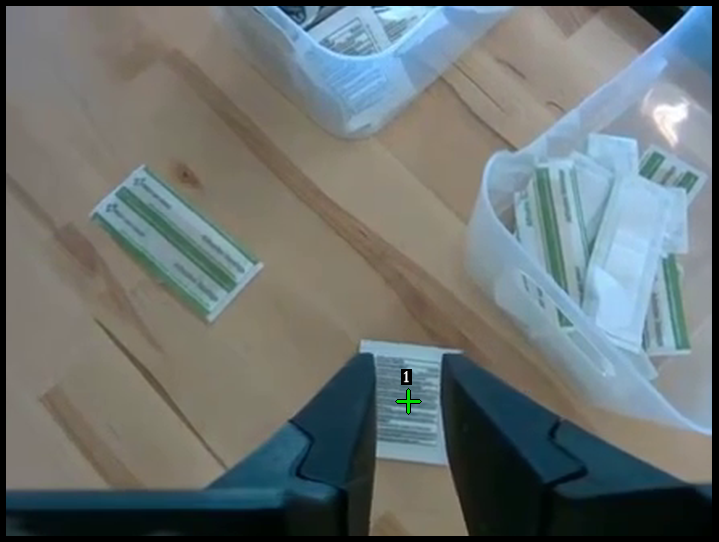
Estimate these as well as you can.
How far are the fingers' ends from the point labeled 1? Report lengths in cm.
15.4 cm
